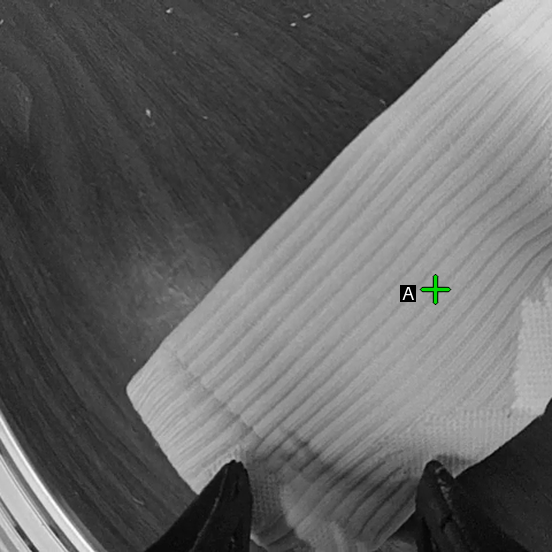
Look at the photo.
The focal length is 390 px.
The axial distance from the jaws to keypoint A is 1.0 inches.
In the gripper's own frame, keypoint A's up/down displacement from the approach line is 1.7 inches up.
